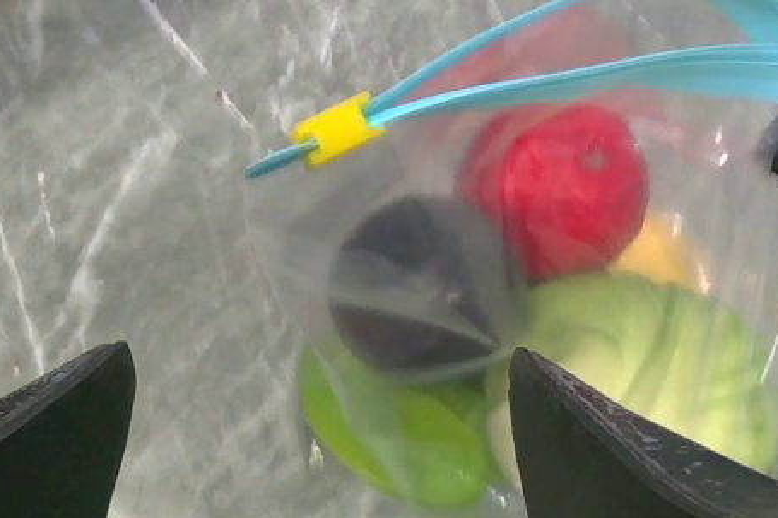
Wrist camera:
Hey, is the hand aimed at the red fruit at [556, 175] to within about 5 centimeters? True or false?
False.
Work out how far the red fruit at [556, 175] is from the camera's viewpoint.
25.0 centimeters.
